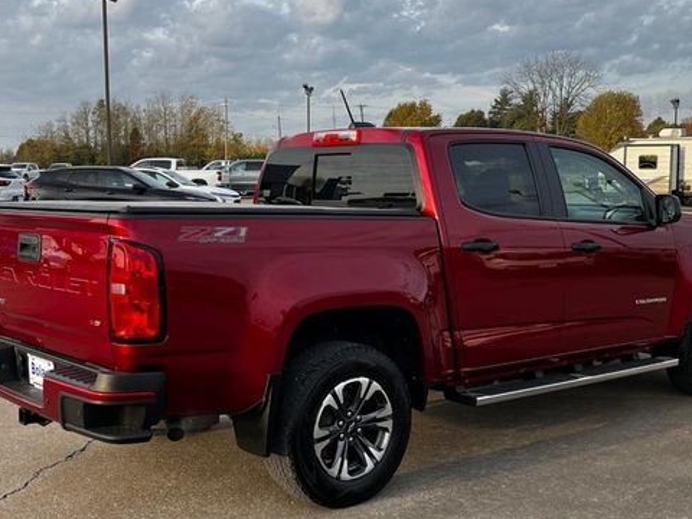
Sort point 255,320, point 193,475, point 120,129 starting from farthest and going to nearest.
point 120,129 > point 193,475 > point 255,320

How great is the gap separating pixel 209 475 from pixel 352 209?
1.67m

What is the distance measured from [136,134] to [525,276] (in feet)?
251

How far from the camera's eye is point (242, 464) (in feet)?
15.7

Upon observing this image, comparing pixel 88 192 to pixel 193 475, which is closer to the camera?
pixel 193 475

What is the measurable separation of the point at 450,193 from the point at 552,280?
0.88 m

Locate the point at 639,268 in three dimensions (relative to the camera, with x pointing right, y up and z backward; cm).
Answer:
(192, -6, -548)

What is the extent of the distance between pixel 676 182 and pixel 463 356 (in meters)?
32.1

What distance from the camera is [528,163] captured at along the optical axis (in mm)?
5108

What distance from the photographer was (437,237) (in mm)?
4462

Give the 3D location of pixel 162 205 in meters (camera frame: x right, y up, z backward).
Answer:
(-0.81, 0.24, -3.79)

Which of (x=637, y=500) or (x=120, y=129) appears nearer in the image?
(x=637, y=500)

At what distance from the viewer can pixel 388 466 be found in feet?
14.1

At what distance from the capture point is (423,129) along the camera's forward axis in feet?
15.7

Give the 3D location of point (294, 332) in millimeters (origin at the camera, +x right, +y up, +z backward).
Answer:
(-241, -344, -3994)

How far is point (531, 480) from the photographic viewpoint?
4.50 meters

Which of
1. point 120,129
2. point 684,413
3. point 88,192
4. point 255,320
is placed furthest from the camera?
point 120,129

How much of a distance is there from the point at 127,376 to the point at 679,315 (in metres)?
3.96

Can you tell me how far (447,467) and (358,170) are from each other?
1.79 metres

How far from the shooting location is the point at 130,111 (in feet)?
266

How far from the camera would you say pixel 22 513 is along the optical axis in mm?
4132

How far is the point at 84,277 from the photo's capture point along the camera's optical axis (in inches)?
144
